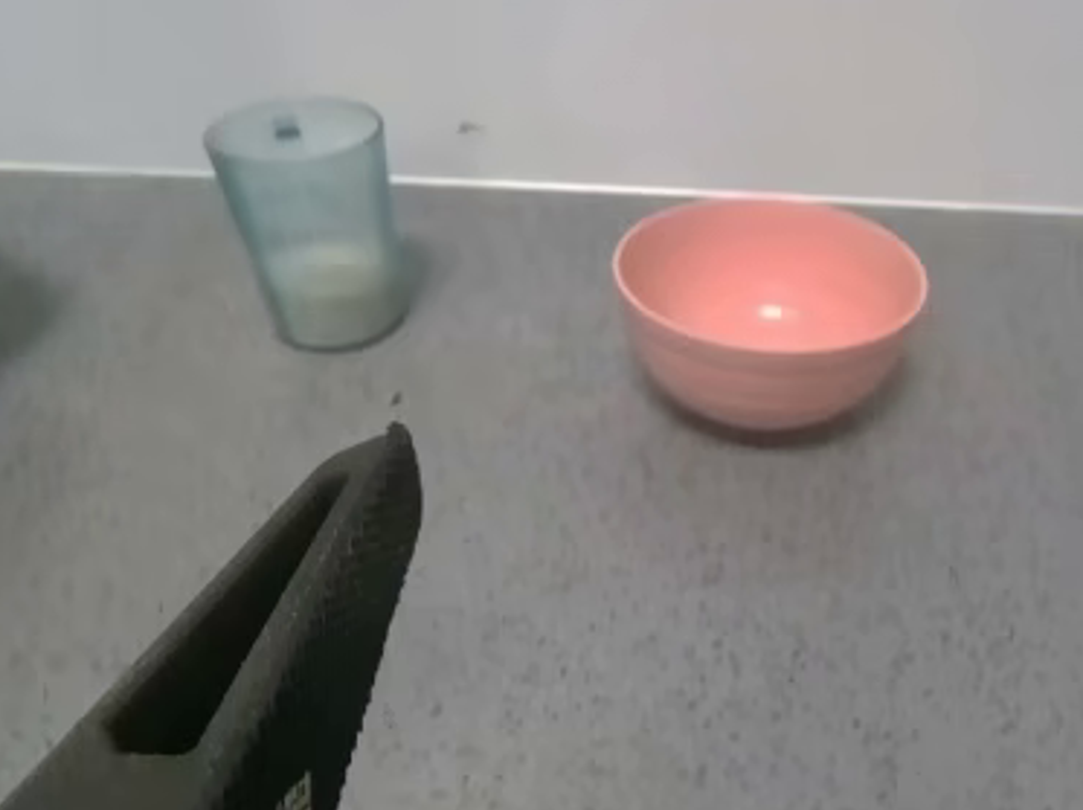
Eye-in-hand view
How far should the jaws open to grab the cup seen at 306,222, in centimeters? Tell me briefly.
To grasp the cup seen at 306,222, the gripper must open about 7.3 centimeters.
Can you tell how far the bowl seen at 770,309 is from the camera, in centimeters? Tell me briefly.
Relative to the camera, the bowl seen at 770,309 sits at a depth of 51.4 centimeters.
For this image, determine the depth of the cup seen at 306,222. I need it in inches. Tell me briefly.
The camera sees the cup seen at 306,222 at a depth of 17.8 inches.
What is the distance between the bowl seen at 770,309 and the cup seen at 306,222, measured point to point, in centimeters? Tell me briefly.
The bowl seen at 770,309 and the cup seen at 306,222 are 23.9 centimeters apart.
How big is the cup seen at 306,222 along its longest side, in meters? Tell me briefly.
The overall length of the cup seen at 306,222 works out to 0.132 meters.
